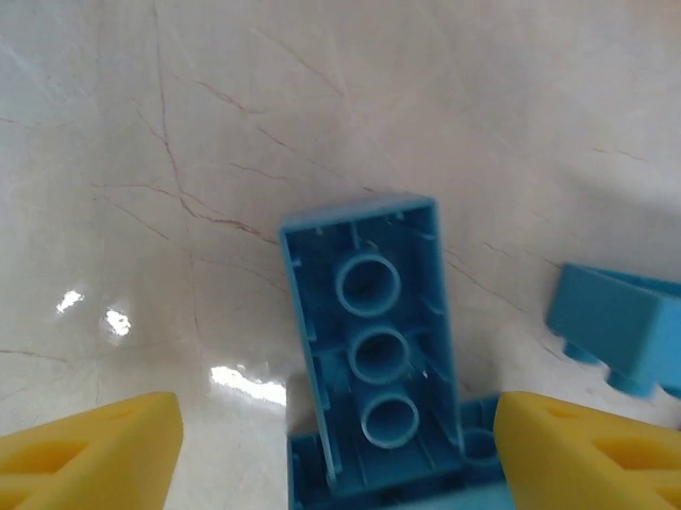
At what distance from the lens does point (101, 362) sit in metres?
0.103

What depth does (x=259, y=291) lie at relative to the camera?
10.4 cm

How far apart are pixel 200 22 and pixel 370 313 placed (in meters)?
0.073

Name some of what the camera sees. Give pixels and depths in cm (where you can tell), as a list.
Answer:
- overturned blue brick [367, 344]
- marble-patterned table [213, 126]: 9.5 cm

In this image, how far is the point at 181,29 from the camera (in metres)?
0.089

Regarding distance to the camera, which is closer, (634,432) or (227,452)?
(634,432)

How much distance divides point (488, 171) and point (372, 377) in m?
0.058

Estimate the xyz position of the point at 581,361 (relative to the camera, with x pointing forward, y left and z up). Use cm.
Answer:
(11.3, -6.7, -2.9)

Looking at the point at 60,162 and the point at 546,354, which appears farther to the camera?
the point at 546,354

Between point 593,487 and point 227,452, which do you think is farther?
point 227,452

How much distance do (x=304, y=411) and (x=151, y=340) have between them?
4.4 centimetres

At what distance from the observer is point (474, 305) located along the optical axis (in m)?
0.113

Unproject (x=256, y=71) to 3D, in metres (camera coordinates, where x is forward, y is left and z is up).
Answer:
(0.093, 0.017, 0.041)

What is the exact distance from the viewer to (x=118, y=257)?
3.87 inches

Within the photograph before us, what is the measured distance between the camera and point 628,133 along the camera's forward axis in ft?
0.352

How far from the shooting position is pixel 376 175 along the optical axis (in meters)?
0.102

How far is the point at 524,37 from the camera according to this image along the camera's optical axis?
9.9cm

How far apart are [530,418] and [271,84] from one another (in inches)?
3.44
